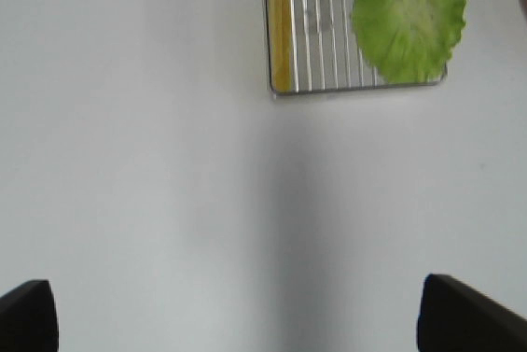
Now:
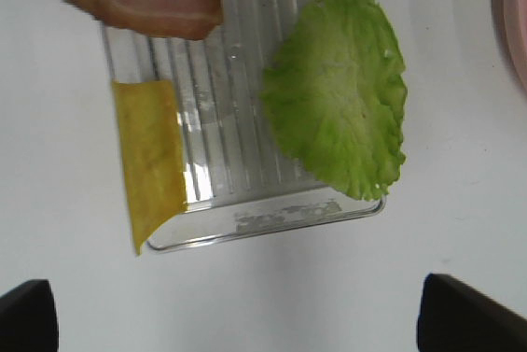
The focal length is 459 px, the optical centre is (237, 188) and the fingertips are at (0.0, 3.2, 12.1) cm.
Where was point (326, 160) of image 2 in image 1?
[398, 65]
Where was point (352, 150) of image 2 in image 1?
[419, 51]
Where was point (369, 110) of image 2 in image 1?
[437, 8]
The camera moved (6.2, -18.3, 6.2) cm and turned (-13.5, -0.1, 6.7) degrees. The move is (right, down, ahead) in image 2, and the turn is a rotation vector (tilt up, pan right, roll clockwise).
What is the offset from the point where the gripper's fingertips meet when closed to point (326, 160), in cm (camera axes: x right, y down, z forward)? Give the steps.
Same point in image 1: (398, 65)
Lens distortion: small
With the camera's turn undone = (398, 65) rotated by (13.5, 0.1, -6.7) degrees = (392, -82)
Shift in y = -82 - 160 = -242 px
Pixels from centre = -82 - 188 = -270 px
Depth = (focal length * move down - pixels from centre * move ahead) / shift = (459 * (-18.3) - (-270) * 6.2) / (-242) = (-8399.7 - (-1674)) / (-242) = -6725.7 / (-242) = 27.8 cm
Right of the camera = (x - centre x) * depth / focal length = (326 - 237) * 27.8 / 459 = 5.4 cm
Down from the camera = (y - centre y) * depth / focal length = (160 - 188) * 27.8 / 459 = -1.7 cm
Offset = (right, down, depth) - fingertips = (5.4, -1.7, 27.8) - (0.0, 3.2, 12.1) = (5.4, -4.9, 15.7) cm
Would closing now pinch that exact spot? no
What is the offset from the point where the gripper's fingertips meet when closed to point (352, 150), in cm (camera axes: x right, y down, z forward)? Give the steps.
Same point in image 1: (419, 51)
Lens distortion: small
With the camera's turn undone = (419, 51) rotated by (13.5, 0.1, -6.7) degrees = (415, -102)
Shift in y = -102 - 150 = -252 px
Pixels from centre = -102 - 188 = -290 px
Depth = (focal length * move down - pixels from centre * move ahead) / shift = (459 * (-18.3) - (-290) * 6.2) / (-252) = (-8399.7 - (-1798)) / (-252) = -6601.7 / (-252) = 26.2 cm
Right of the camera = (x - centre x) * depth / focal length = (352 - 237) * 26.2 / 459 = 6.6 cm
Down from the camera = (y - centre y) * depth / focal length = (150 - 188) * 26.2 / 459 = -2.2 cm
Offset = (right, down, depth) - fingertips = (6.6, -2.2, 26.2) - (0.0, 3.2, 12.1) = (6.6, -5.4, 14.1) cm
Would closing now pinch that exact spot? no
